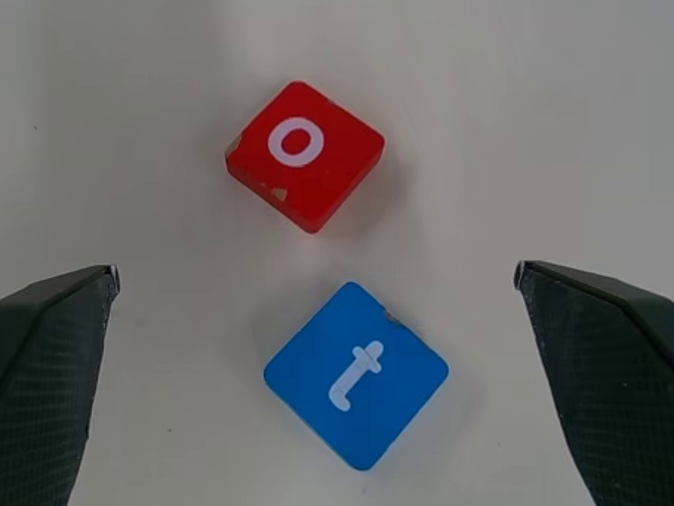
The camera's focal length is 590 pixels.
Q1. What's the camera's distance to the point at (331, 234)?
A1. Around 16.9 centimeters

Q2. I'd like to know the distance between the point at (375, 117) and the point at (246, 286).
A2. Around 6.6 centimeters

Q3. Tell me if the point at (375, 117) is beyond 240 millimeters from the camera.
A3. No

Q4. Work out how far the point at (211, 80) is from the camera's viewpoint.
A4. Around 18.5 centimeters

